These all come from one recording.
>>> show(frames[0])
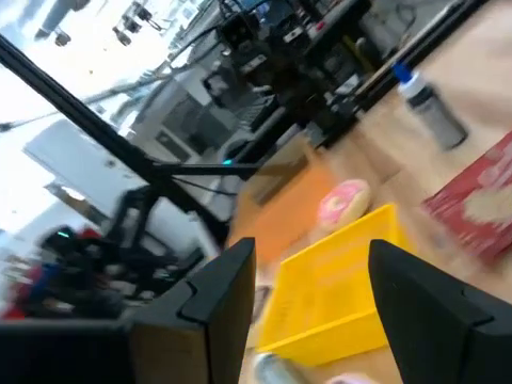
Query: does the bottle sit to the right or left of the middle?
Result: right
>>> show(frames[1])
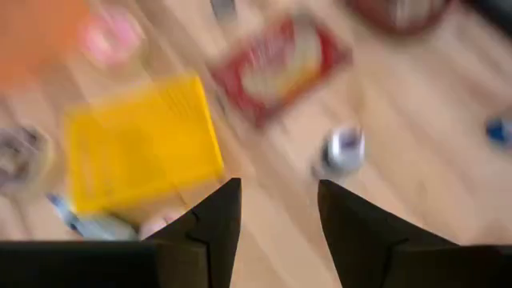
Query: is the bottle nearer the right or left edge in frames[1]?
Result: left
